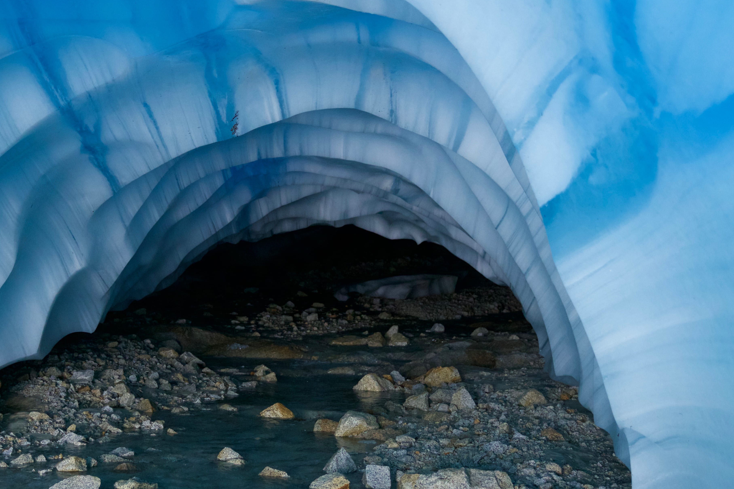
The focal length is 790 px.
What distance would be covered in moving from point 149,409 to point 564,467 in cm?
225

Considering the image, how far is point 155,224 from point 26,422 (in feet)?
5.07

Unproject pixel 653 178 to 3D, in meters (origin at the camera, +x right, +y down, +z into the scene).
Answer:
(0.74, -0.17, 2.10)

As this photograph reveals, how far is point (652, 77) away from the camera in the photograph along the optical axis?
2045 mm

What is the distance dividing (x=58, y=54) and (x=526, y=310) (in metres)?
3.17

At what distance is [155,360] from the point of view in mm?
5138

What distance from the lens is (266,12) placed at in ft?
11.2

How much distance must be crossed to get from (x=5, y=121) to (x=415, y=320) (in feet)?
15.7

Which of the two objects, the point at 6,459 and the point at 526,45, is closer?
the point at 526,45

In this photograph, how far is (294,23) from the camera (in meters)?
3.54

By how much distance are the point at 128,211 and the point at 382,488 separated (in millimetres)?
2291

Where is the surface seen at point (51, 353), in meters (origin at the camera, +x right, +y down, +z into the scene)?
(-2.03, 0.70, 4.92)

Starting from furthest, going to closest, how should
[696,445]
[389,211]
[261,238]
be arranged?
[261,238]
[389,211]
[696,445]

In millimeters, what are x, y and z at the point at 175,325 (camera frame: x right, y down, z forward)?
(-1602, 673, 6473)

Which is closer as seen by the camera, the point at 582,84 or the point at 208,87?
the point at 582,84

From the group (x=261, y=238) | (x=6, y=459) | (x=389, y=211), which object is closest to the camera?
(x=6, y=459)

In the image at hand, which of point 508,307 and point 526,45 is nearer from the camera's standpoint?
point 526,45

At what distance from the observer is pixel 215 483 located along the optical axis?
3.22 meters

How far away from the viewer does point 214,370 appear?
5.35 m

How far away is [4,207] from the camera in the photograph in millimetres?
3614

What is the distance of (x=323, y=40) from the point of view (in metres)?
3.65

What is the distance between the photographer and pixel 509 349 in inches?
235

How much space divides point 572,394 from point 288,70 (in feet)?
7.80
